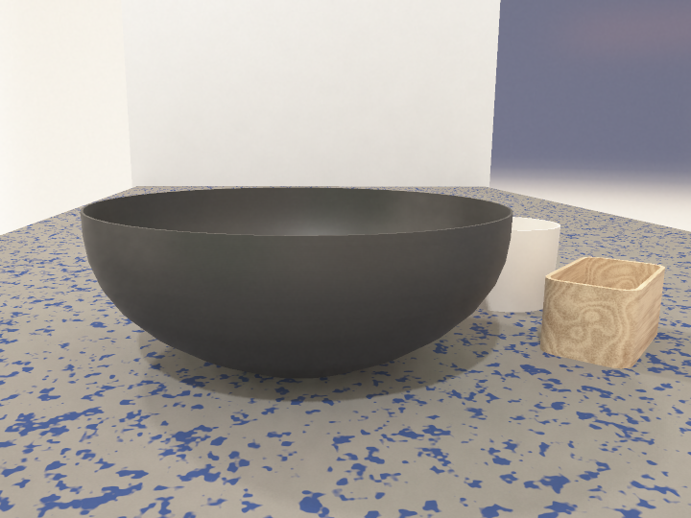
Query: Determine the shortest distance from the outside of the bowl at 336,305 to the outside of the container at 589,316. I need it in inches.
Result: 1.3
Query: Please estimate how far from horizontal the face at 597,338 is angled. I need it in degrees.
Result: 90
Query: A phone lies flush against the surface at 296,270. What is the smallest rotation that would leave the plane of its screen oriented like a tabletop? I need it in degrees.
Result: 83
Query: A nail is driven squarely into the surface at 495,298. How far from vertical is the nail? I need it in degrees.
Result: 86
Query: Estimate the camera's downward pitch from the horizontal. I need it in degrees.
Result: 11
